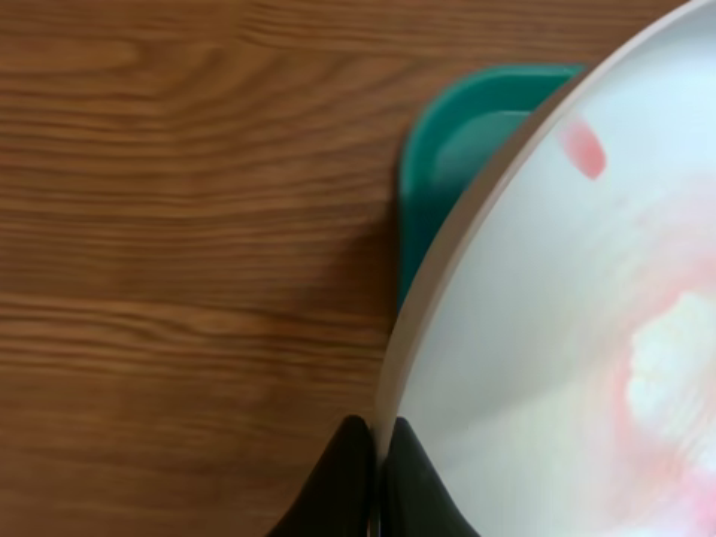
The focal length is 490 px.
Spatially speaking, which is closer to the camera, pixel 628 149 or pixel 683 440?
pixel 628 149

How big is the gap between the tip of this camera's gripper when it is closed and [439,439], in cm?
2.0

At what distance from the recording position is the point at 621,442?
0.400 feet

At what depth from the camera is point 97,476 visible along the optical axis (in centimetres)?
23.1

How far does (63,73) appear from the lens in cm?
23.2

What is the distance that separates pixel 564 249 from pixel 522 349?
24 millimetres

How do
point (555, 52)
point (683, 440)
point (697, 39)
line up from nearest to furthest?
point (697, 39), point (683, 440), point (555, 52)

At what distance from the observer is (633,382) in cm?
11.8

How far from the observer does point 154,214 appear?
0.229m

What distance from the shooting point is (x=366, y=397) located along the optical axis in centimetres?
22.4

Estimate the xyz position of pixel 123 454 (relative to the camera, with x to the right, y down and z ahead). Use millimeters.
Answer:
(-111, 88, 230)

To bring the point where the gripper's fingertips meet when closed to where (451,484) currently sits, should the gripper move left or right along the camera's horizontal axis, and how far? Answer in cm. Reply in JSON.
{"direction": "right", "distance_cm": 1.9}

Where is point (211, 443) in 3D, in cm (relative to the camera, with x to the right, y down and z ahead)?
(-6.8, 8.2, 22.8)

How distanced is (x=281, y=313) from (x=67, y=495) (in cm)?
13.4

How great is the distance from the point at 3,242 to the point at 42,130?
0.056 meters

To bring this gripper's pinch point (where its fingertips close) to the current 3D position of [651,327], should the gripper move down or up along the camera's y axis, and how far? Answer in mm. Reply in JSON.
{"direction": "up", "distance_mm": 20}

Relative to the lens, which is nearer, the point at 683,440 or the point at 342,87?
the point at 683,440

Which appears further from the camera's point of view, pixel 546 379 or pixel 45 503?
pixel 45 503

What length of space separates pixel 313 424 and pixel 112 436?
9.6cm

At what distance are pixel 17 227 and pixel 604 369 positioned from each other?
10.03 inches

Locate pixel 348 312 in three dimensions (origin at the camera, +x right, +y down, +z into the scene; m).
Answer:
(-0.004, 0.020, 0.224)

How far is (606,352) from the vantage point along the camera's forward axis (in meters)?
0.114

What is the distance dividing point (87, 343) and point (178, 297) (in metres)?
0.049

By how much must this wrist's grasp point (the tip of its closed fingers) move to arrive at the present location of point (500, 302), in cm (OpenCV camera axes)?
(2.8, -2.7, 0.7)

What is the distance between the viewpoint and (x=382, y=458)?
0.261 feet

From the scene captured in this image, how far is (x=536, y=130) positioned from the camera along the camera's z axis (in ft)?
0.303

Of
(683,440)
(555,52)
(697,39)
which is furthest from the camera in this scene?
(555,52)
